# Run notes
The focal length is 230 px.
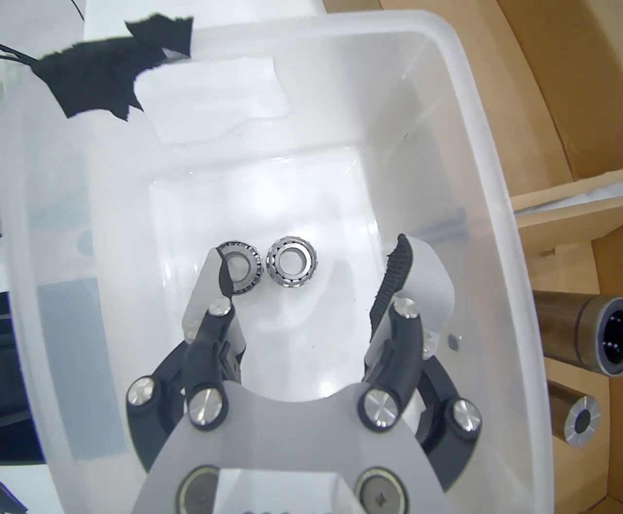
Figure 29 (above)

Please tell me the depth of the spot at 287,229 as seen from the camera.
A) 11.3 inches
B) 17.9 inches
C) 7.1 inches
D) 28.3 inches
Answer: C) 7.1 inches
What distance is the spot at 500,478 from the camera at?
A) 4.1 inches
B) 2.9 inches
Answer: A) 4.1 inches
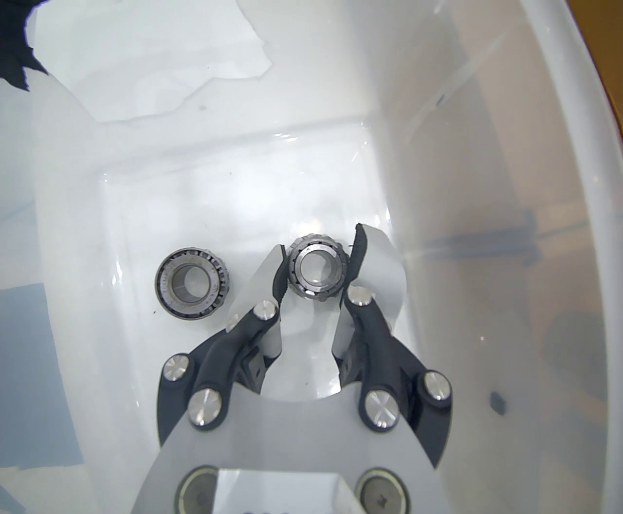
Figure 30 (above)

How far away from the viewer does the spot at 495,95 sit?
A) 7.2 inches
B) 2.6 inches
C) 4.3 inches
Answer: B) 2.6 inches
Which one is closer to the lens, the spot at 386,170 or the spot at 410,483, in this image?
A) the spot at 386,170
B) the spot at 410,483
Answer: B) the spot at 410,483
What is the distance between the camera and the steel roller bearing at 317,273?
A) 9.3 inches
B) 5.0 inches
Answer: B) 5.0 inches
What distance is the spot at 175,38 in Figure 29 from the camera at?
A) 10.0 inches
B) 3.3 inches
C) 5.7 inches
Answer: B) 3.3 inches
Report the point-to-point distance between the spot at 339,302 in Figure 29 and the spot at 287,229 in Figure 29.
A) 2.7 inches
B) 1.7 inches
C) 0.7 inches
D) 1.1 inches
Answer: A) 2.7 inches
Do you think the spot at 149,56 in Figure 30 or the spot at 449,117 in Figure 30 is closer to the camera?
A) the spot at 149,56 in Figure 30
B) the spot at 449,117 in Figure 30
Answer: B) the spot at 449,117 in Figure 30
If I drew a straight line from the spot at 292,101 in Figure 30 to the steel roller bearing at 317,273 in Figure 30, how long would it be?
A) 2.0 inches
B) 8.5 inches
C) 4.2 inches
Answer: C) 4.2 inches
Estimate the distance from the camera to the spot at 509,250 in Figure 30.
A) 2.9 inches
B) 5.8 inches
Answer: A) 2.9 inches
